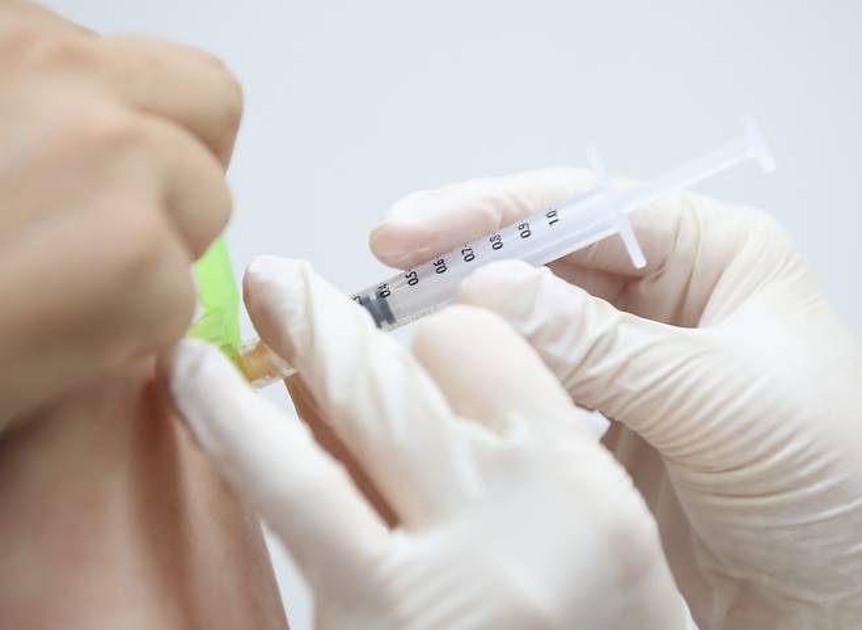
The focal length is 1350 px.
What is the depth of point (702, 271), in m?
0.276
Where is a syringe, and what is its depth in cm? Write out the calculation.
Position in the image: (527, 242)
Edge pixels: (240, 364), (763, 140)
Span in pixels = √((763 − 240)² + (364 − 140)²) = 569 px
Physical span ≈ 10.3 cm
Distance from the camera = focal length × physical span / span in pixels = 1350 × 10.3 / 569 = 24.4 cm
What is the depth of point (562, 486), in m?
0.192
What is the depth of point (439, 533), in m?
0.189
